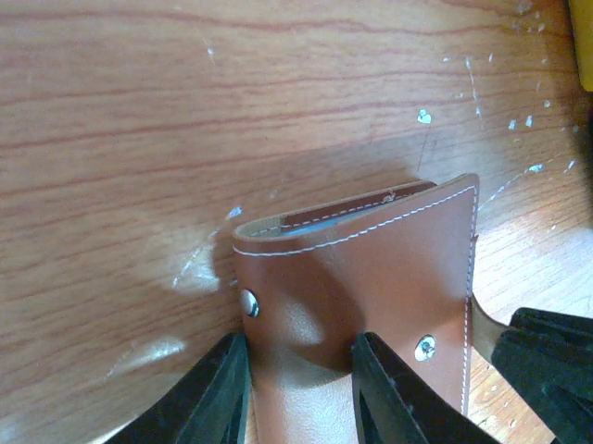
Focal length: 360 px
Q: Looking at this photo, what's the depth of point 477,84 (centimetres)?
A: 12.1 cm.
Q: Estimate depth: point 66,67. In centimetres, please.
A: 6.1 cm.
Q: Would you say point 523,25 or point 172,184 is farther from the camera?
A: Point 523,25.
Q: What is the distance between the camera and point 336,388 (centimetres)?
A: 9.5 cm.
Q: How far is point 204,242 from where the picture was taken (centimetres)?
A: 8.3 cm.
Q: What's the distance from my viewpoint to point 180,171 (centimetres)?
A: 7.6 cm.
